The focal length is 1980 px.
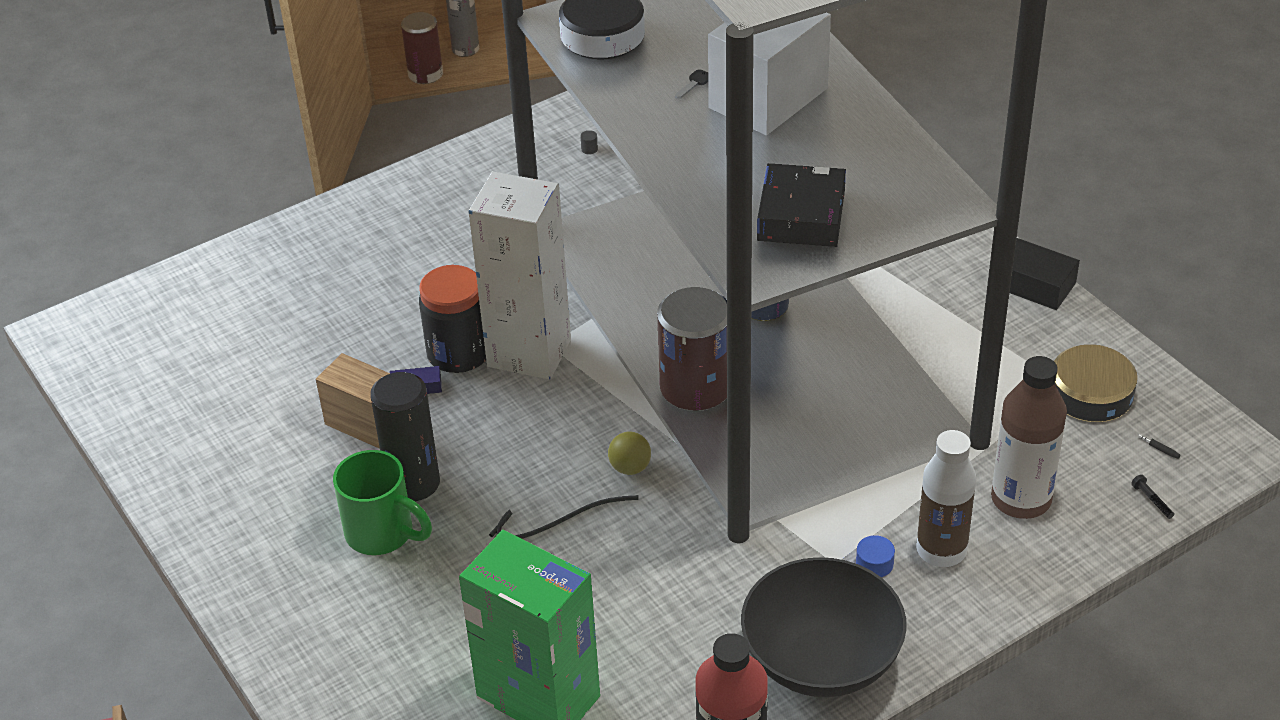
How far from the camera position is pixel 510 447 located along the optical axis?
1.994 m

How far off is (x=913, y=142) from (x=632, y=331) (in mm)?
400

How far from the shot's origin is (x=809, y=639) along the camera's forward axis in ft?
5.912

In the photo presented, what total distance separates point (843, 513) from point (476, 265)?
1.443 feet

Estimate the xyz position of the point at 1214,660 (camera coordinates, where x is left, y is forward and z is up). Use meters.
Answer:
(-0.787, 2.711, -0.412)

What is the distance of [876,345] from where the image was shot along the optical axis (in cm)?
207.2

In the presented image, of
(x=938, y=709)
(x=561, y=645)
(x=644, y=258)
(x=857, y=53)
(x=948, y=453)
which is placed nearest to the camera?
(x=561, y=645)

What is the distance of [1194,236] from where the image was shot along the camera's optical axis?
334.9 cm

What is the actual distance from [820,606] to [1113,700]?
1.000m

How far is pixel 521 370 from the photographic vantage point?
2.066 metres

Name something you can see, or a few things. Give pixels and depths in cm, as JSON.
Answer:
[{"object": "can", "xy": [407, 430], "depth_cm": 187.2}]

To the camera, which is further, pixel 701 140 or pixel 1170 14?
pixel 1170 14

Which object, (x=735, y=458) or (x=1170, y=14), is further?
(x=1170, y=14)

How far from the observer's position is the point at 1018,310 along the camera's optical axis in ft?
6.941

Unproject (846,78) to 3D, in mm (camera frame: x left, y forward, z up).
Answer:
(-202, 1931, 275)

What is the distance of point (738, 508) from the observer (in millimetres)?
1858

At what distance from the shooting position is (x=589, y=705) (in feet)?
5.757

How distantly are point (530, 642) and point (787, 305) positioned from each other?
1.955 feet
